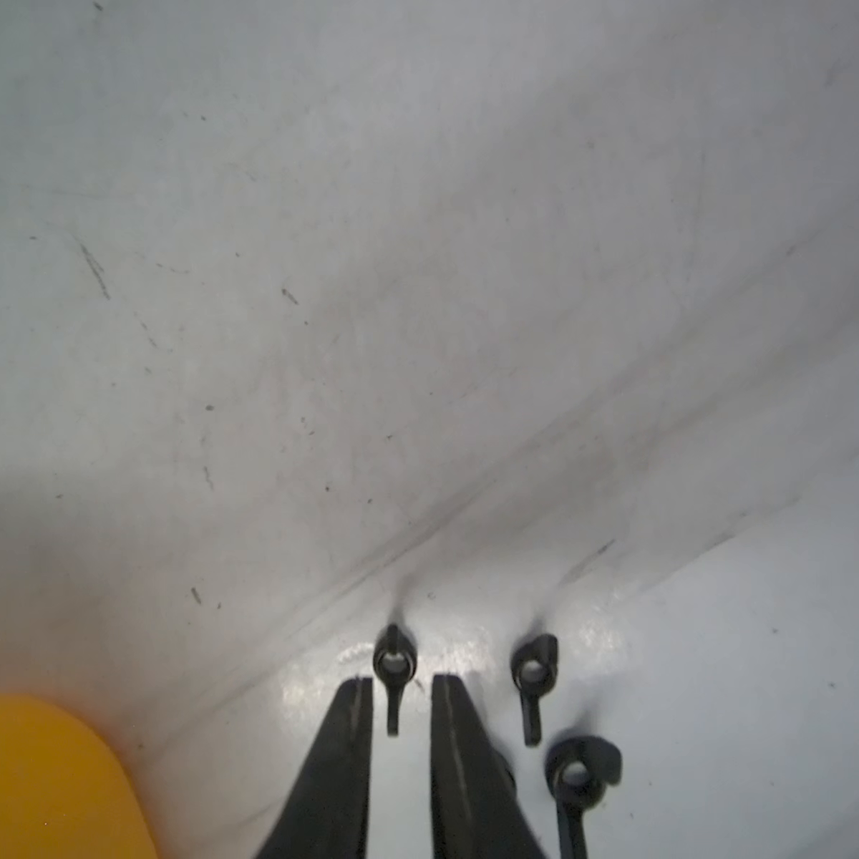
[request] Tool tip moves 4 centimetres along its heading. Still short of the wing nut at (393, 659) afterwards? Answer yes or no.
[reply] no
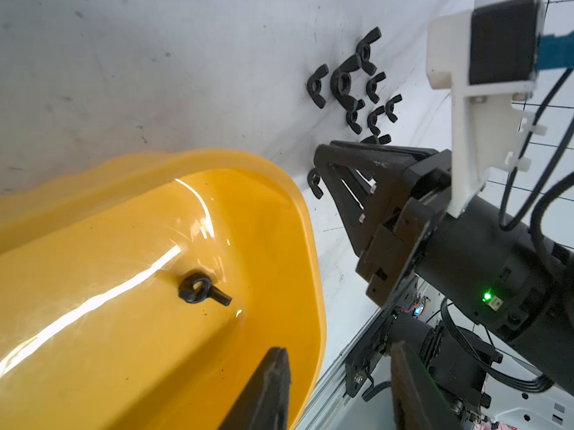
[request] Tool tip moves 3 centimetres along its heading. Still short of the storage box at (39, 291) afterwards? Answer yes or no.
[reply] no
